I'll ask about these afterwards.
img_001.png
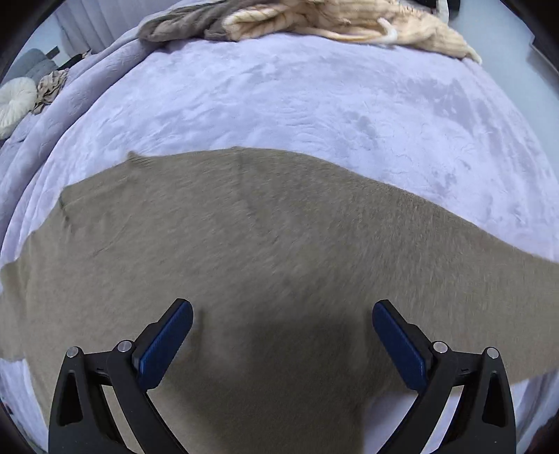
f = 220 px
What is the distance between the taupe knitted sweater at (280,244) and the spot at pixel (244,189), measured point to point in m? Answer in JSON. {"result_m": 0.047}
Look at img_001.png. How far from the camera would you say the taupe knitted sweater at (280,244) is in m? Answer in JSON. {"result_m": 0.137}
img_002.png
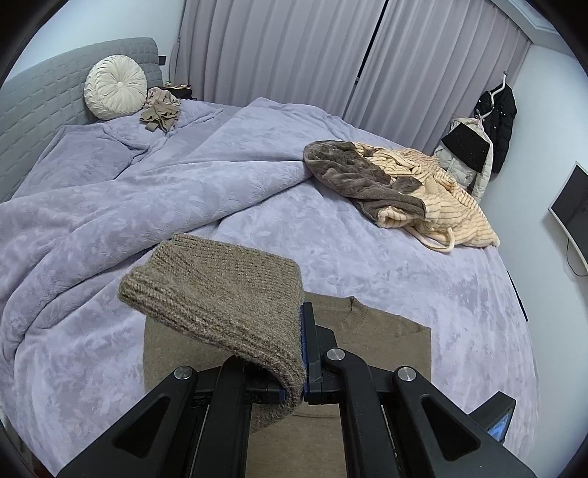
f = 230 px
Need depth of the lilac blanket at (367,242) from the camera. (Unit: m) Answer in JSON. {"result_m": 0.538}
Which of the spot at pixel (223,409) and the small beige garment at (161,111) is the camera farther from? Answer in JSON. {"result": "small beige garment at (161,111)"}
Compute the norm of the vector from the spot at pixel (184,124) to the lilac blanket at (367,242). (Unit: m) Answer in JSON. {"result_m": 0.968}
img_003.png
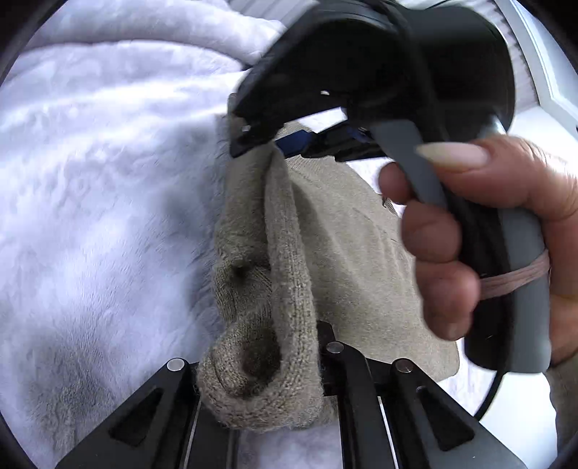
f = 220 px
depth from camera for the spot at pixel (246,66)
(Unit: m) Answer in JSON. {"result_m": 0.280}
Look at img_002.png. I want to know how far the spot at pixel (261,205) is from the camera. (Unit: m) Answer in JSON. {"result_m": 0.556}
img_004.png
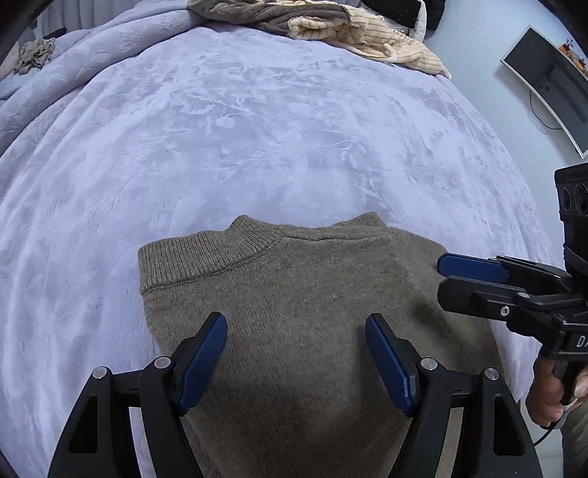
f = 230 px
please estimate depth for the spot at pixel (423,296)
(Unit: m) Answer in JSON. {"result_m": 0.131}
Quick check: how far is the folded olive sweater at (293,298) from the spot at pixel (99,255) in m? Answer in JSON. {"result_m": 0.140}
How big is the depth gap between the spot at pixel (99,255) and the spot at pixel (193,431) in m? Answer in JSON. {"result_m": 0.046}
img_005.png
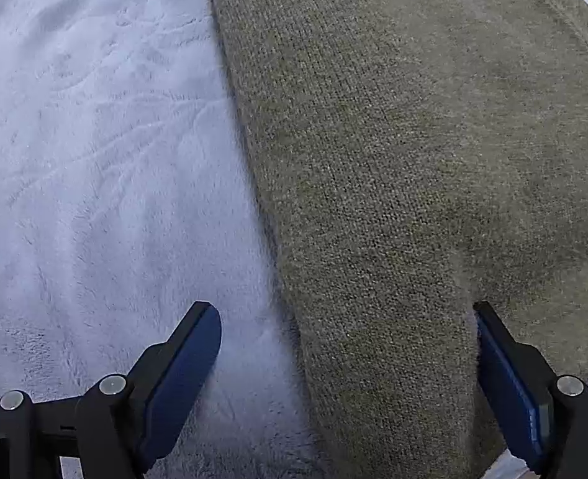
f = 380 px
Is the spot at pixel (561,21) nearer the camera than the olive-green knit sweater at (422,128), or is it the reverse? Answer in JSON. {"result": "olive-green knit sweater at (422,128)"}
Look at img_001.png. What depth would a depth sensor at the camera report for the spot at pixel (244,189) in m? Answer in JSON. {"result_m": 0.147}
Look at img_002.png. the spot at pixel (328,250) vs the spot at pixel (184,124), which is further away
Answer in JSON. {"result": "spot at pixel (184,124)"}
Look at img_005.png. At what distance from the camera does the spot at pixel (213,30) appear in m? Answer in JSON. {"result_m": 0.149}
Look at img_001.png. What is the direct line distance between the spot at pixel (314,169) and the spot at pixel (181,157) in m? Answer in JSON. {"result_m": 0.108}
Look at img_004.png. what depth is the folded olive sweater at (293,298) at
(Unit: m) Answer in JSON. {"result_m": 0.124}
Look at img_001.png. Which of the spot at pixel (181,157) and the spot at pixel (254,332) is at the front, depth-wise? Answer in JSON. {"result": "spot at pixel (254,332)"}
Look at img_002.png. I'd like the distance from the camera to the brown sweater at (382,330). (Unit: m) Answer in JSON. {"result_m": 0.388}
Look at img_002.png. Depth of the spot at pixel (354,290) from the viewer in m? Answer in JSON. {"result_m": 0.439}
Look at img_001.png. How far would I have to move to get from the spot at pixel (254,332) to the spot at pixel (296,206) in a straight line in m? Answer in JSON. {"result_m": 0.085}
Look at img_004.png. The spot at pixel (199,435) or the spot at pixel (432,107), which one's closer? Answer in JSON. {"result": "spot at pixel (199,435)"}
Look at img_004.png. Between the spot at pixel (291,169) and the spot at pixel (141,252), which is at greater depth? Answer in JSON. {"result": "spot at pixel (291,169)"}
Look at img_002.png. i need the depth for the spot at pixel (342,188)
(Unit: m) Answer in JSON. {"result_m": 0.605}
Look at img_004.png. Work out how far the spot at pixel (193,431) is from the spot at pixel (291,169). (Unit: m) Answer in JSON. {"result_m": 0.205}
